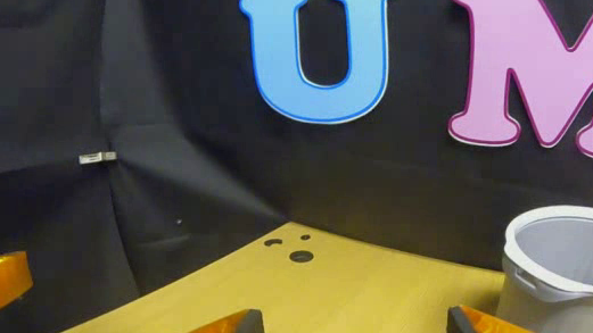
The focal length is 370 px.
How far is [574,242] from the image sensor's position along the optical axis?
353 millimetres

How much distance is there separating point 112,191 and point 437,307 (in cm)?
92.3

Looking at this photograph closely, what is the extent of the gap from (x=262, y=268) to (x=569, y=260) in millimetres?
586

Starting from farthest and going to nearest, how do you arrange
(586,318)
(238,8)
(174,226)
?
(174,226) > (238,8) > (586,318)

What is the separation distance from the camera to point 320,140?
0.73m

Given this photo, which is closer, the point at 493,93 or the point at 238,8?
the point at 493,93

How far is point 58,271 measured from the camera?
845mm

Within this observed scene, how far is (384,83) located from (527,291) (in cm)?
45.2

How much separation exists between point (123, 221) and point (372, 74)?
853mm

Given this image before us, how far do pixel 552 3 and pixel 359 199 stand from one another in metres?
0.55

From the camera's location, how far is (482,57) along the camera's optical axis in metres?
0.47

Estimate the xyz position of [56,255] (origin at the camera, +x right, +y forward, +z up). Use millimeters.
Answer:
(-694, 846, -282)

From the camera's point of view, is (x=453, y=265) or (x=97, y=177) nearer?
(x=453, y=265)

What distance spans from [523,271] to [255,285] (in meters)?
0.53

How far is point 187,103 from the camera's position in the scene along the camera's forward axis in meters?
0.95

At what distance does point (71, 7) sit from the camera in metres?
0.82

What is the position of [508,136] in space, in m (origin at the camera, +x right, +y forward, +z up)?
(0.325, 0.493, 0.052)

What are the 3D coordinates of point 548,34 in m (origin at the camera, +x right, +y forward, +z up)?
(0.351, 0.396, 0.216)

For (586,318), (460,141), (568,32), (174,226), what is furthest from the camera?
(174,226)

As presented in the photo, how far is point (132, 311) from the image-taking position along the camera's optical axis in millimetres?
577

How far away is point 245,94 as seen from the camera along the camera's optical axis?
0.81m

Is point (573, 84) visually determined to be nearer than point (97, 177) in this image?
Yes

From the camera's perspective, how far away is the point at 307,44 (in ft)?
2.18
